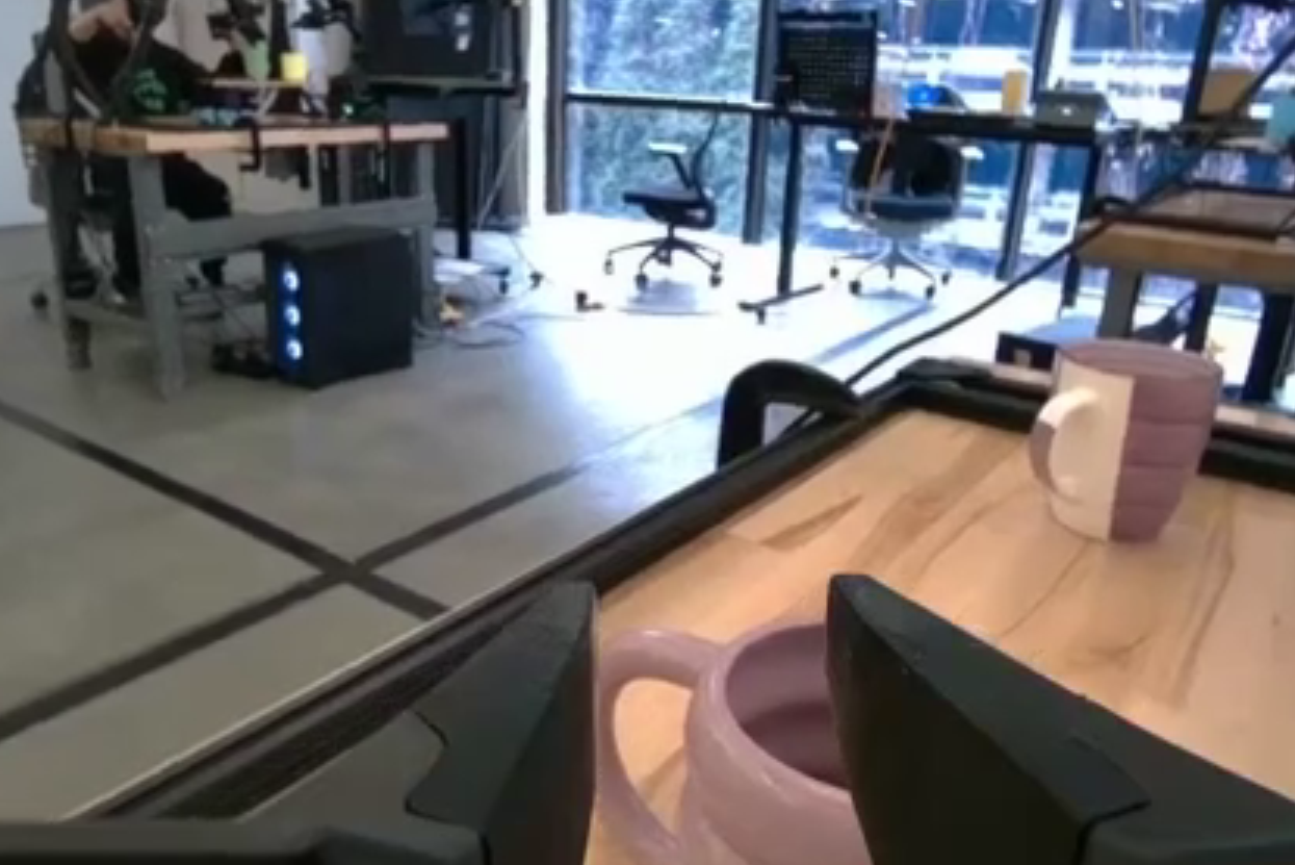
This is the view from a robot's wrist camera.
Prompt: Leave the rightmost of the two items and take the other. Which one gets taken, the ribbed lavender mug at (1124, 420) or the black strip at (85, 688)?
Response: the black strip

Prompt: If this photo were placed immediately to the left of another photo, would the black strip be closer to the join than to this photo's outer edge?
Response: no

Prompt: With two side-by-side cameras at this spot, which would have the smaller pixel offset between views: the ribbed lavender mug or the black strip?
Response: the black strip

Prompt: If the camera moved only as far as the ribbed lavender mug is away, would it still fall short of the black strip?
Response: yes

